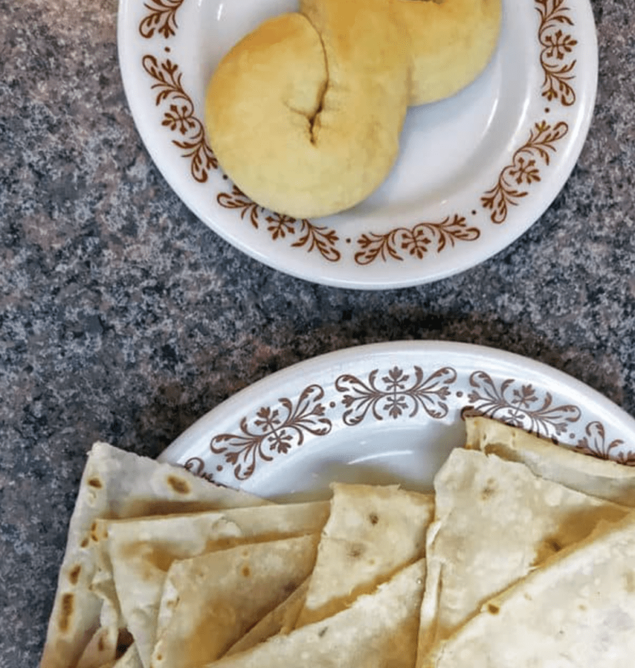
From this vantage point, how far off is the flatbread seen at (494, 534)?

~52.9 cm.

